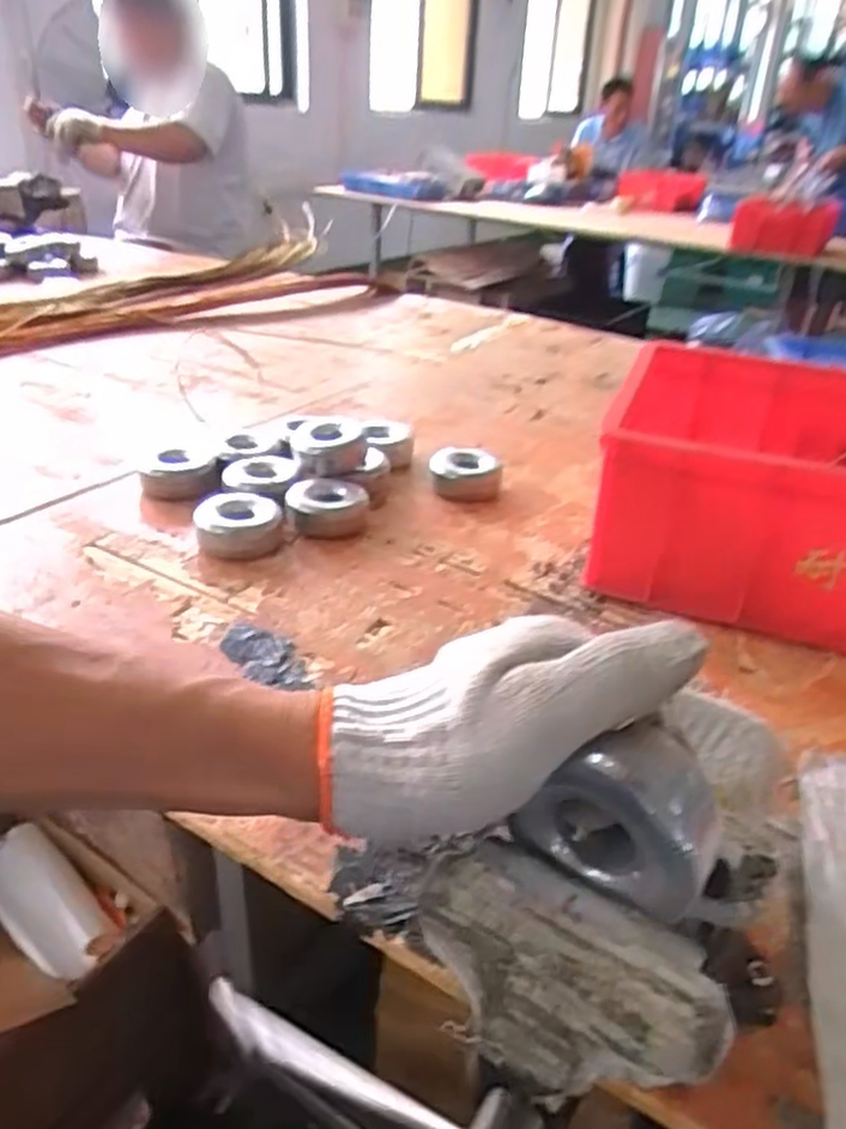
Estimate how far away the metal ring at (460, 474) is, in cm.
85.6
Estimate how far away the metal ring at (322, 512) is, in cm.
76.9
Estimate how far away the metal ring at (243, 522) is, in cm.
73.6
